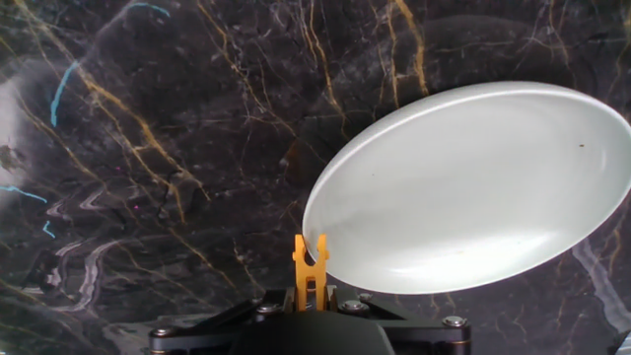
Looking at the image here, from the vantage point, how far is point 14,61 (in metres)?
0.201

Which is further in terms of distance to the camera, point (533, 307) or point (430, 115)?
point (533, 307)

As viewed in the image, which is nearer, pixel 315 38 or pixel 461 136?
pixel 315 38

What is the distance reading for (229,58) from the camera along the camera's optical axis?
0.686 feet

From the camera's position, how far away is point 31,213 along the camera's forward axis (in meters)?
0.280

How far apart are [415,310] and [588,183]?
0.215m

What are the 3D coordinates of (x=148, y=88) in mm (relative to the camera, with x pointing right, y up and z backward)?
(-83, 42, -218)

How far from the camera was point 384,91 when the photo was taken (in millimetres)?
232

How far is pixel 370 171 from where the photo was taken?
0.271 m

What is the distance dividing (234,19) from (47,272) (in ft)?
0.839

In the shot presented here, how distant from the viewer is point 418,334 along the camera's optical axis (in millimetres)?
119

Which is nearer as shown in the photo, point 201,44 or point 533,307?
point 201,44

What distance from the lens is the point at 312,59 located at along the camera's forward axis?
21.4cm

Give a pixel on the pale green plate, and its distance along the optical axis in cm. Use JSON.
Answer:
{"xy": [473, 187], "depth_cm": 29.5}

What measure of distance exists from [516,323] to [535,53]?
1.208 feet

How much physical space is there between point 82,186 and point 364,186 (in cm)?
17.0

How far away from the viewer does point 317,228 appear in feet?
0.936

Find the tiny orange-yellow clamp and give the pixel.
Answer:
(308, 268)

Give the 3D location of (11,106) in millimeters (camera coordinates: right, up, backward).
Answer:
(-151, 33, -219)
